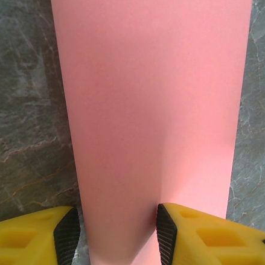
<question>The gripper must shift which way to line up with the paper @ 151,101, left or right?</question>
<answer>Right</answer>
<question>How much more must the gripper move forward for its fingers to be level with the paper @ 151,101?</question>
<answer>Roughly 0.8 cm</answer>
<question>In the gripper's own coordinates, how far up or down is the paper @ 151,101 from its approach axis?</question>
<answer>Up 4.4 cm</answer>
